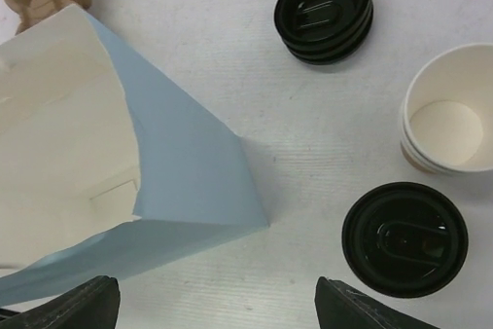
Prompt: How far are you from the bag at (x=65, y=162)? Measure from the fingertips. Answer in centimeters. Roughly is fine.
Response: 25

